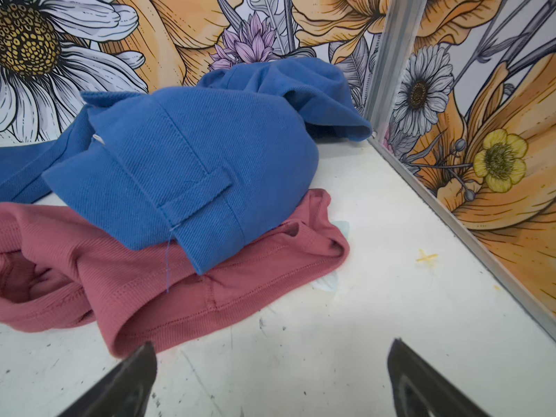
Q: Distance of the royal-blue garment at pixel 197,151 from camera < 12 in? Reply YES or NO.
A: YES.
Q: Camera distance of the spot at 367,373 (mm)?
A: Approx. 151 mm.
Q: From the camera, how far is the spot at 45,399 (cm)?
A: Approx. 13.7 cm.
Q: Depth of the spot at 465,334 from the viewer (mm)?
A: Approx. 172 mm.
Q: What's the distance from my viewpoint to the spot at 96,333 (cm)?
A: Approx. 16.7 cm.
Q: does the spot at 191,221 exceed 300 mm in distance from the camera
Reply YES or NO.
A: NO.
